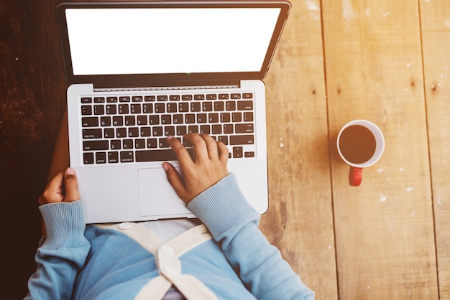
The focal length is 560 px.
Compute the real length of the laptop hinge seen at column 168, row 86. Roughly 0.229 meters
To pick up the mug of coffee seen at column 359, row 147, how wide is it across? Roughly 0.081 meters
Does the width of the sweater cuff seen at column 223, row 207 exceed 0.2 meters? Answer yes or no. No
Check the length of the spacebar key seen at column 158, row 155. Roughly 0.090 meters
